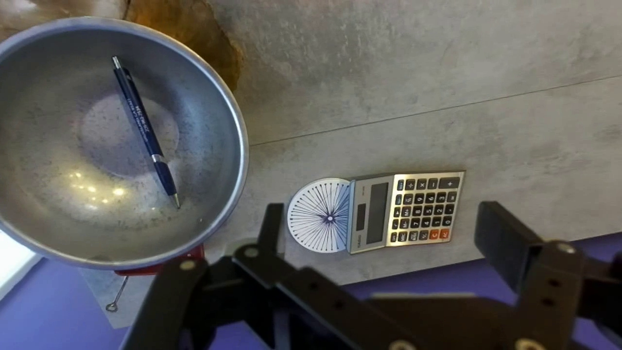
- Which lies at a shorter distance from the camera: the white patterned disc located at column 316, row 217 or the dark blue pen located at column 146, row 129?
= dark blue pen
- Is the point at column 542, row 107 less than 20 centimeters out from the lens? Yes or no?
= No.
- The point at column 418, row 224 or the point at column 50, row 88, which one's closer?
= point at column 50, row 88
- how much further is the point at column 180, row 162 than the point at column 79, row 19 from the cam
I need it in cm. Leave out the unit.
= 12.2
- How far away does the point at column 258, row 107 sit from the point where this was shot, in cm? Leave out the unit.
= 37.8
- From where this photo was taken, how far away is the point at column 399, row 135, in cm? Leave out the unit.
= 40.6
- How much is the distance from the dark blue pen located at column 146, row 129 to the point at column 50, row 88, in cm? Leave out the unit.
= 7.4
